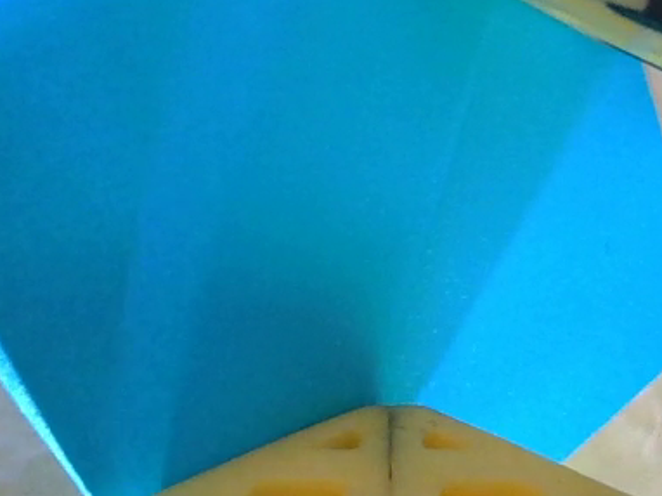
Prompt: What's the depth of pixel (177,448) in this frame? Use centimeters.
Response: 8.0

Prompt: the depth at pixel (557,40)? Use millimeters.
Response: 94

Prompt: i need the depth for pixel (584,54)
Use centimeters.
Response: 9.7

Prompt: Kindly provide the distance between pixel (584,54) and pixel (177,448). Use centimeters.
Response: 7.7

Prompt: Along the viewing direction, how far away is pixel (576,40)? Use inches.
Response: 3.8

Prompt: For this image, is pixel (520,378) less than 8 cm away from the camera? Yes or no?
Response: No

